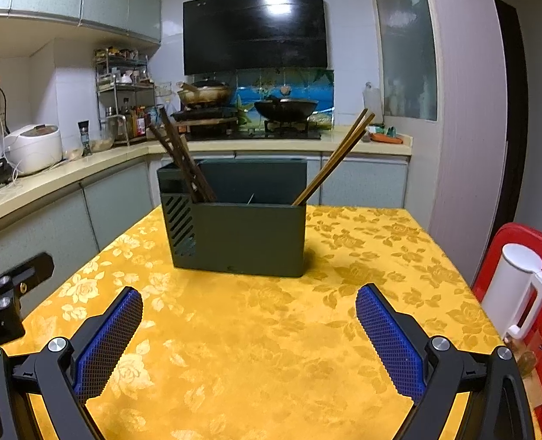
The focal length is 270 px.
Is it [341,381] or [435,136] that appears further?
[435,136]

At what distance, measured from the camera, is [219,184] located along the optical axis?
38.9 centimetres

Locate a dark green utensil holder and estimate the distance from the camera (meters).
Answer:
[238, 234], 0.370 meters

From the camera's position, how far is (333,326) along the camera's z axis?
0.969 ft

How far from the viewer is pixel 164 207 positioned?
37.1 cm

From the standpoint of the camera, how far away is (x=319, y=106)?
1.48 m

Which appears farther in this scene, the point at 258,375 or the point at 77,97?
the point at 77,97

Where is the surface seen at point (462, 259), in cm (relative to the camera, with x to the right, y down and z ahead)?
(76.3, 15.9, 84.8)

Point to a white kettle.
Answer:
(515, 291)

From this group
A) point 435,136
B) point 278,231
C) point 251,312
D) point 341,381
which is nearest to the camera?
point 341,381

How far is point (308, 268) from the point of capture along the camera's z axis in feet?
1.35

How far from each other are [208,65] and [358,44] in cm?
91.3

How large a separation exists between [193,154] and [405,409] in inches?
46.05

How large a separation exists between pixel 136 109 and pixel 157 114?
5.82 inches

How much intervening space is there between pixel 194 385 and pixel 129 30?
1.67m

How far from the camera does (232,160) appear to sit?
0.38 metres

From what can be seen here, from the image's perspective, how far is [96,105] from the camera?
1164 mm

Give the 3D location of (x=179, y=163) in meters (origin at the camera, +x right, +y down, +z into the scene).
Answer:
(-0.116, -0.072, 0.322)

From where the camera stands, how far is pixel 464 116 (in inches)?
25.92
